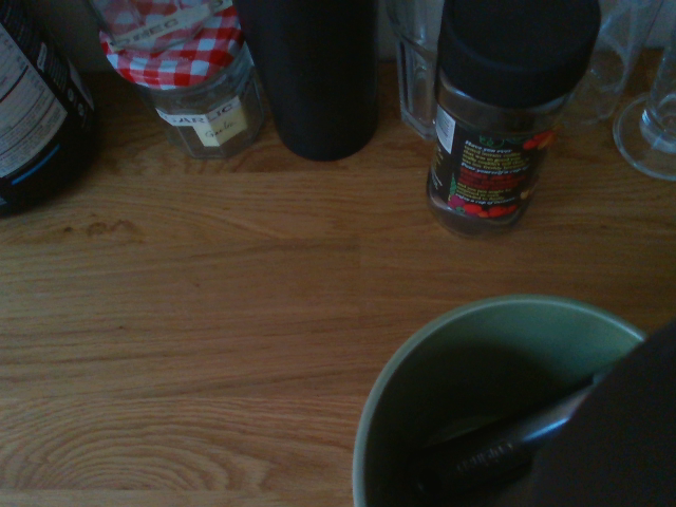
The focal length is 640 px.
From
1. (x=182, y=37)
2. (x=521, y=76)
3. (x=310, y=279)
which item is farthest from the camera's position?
(x=310, y=279)

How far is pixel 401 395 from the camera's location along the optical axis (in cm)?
25.5

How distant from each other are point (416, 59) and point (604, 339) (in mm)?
207

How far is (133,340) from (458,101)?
24.1 centimetres

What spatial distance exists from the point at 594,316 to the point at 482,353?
0.173ft

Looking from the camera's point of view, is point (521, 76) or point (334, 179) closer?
point (521, 76)

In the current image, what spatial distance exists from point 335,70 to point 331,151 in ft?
0.261

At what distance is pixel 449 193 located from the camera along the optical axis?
0.364 m

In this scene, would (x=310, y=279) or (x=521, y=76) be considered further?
(x=310, y=279)

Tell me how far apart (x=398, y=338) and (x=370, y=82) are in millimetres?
156

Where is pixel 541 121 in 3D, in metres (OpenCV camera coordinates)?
(0.090, -0.056, 0.288)

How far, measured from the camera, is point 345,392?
0.374m

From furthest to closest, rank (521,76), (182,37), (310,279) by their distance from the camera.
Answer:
1. (310,279)
2. (182,37)
3. (521,76)

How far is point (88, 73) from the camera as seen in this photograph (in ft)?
1.578

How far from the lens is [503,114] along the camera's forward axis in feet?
0.927

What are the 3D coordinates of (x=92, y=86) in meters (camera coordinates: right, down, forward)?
(-0.181, -0.119, 0.475)

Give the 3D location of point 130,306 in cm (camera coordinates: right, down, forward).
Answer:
(-13.0, 3.7, 40.2)

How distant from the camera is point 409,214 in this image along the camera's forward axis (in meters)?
0.417

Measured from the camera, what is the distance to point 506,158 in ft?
1.029

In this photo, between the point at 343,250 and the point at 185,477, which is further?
the point at 343,250

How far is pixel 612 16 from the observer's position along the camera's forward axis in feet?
1.168

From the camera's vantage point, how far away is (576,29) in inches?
10.31

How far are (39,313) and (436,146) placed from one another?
0.867 feet
